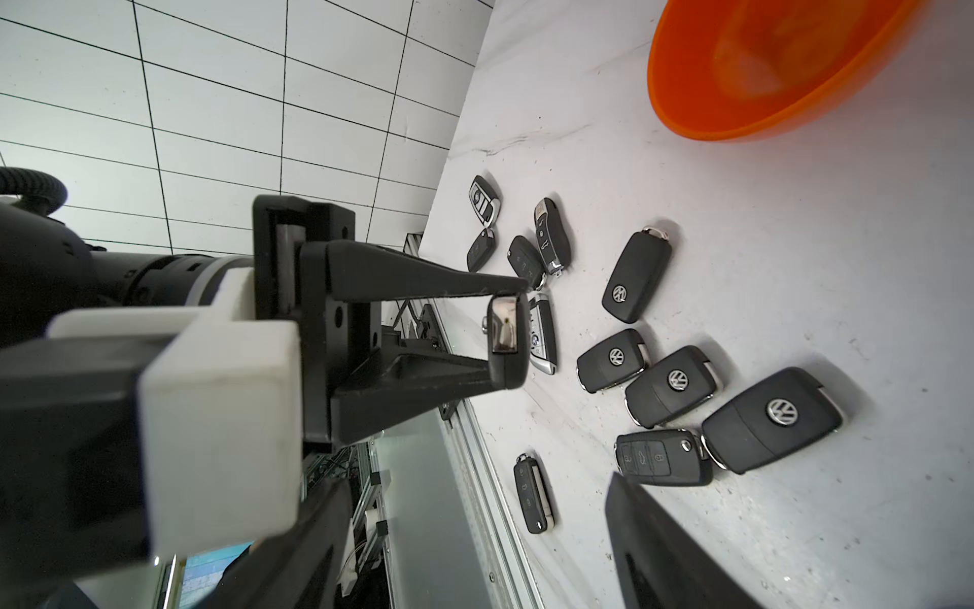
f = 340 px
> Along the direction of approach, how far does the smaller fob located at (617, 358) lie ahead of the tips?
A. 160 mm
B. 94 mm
A.
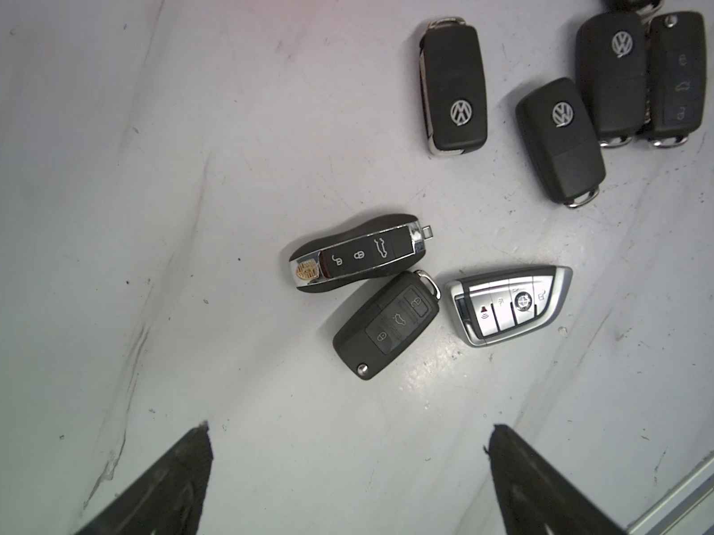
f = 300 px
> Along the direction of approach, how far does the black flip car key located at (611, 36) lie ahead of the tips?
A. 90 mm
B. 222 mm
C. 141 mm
C.
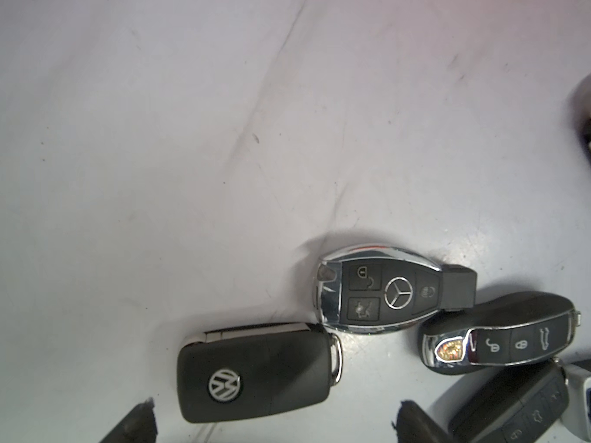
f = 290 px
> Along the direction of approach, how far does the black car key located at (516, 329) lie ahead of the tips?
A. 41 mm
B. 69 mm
A.
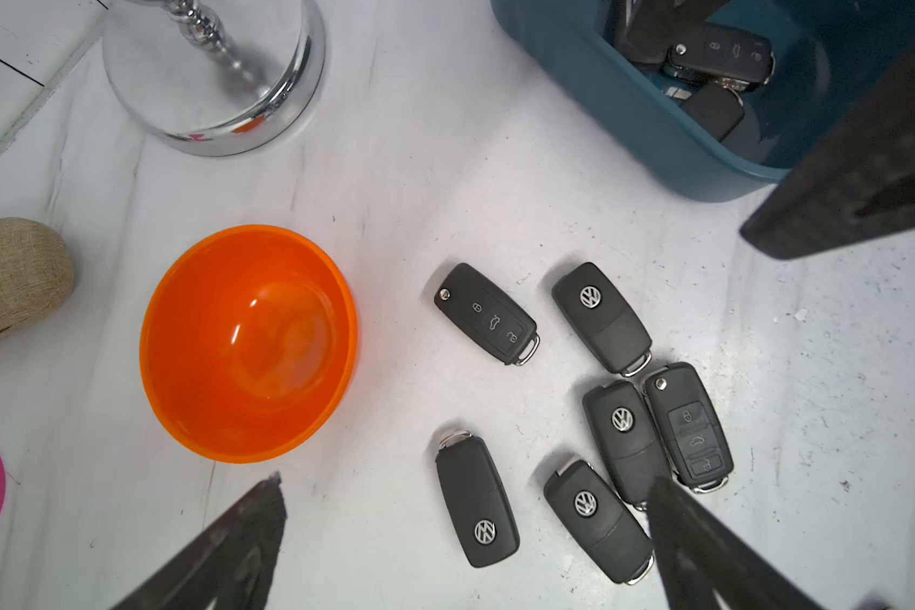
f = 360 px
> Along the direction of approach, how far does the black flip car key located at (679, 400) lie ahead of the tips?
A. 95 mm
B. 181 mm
A.
